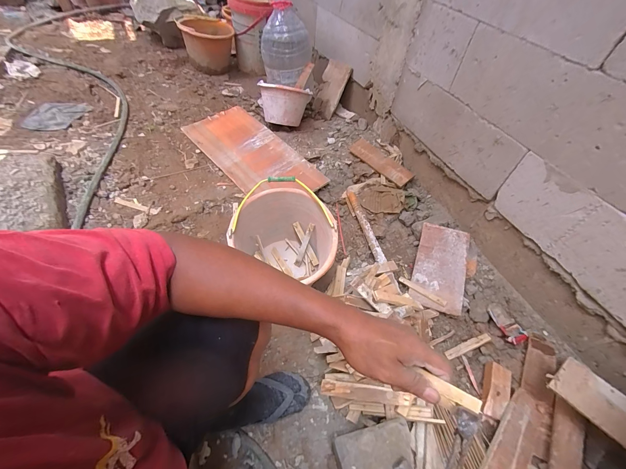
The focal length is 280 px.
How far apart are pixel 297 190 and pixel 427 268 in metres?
0.527

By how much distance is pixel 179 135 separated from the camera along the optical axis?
52.22 inches

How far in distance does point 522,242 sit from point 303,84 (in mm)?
1252

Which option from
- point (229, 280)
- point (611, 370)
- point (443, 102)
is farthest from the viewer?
point (443, 102)

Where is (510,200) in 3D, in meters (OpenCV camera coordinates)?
(0.626, -0.108, 0.878)

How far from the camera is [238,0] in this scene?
1.628 metres

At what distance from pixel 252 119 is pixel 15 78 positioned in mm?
1309

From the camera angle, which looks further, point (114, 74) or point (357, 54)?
point (114, 74)

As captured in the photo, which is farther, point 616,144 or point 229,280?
point 616,144

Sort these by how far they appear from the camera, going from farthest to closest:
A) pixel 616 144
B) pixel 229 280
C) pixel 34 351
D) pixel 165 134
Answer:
1. pixel 165 134
2. pixel 616 144
3. pixel 229 280
4. pixel 34 351

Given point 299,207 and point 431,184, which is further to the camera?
point 431,184

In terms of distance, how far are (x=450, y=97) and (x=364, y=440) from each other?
41.79 inches

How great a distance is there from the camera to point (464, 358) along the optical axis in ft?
2.719

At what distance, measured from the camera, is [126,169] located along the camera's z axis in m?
1.157

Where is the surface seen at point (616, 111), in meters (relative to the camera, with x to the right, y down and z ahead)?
(0.657, -0.268, 0.601)

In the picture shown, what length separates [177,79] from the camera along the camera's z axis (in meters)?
1.730

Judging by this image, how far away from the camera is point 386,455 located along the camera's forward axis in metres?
0.591

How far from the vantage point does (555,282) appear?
82.5 centimetres

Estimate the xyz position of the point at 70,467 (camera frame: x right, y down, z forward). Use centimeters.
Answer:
(-18.4, 17.7, 21.0)

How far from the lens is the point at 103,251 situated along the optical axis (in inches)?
10.08

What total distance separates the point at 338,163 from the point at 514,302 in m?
0.875

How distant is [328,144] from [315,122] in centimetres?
27.6

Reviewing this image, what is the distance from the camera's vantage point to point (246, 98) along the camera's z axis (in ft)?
5.454
